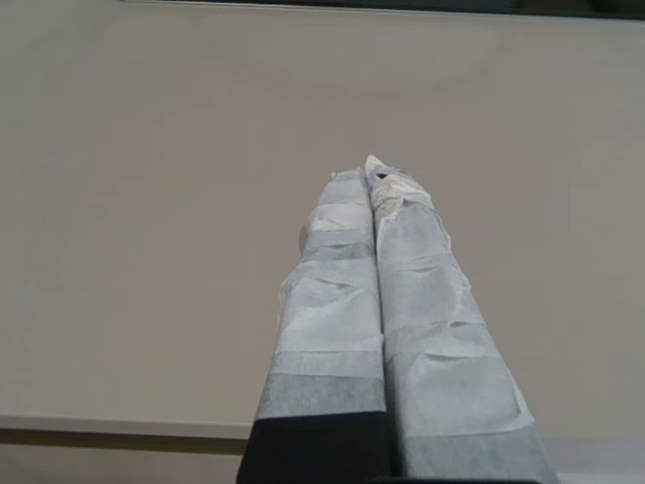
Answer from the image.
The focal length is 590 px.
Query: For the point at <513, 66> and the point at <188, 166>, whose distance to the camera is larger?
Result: point at <513, 66>
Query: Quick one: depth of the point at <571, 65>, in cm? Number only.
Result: 34.1
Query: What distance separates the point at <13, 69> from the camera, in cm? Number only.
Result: 33.3
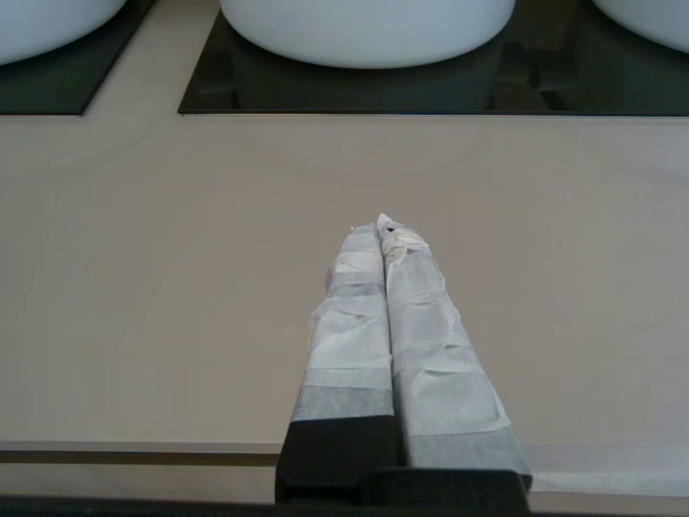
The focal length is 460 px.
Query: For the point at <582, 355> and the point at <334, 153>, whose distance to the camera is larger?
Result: point at <334, 153>
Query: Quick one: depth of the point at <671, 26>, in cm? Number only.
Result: 41.6
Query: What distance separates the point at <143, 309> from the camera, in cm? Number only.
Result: 26.8
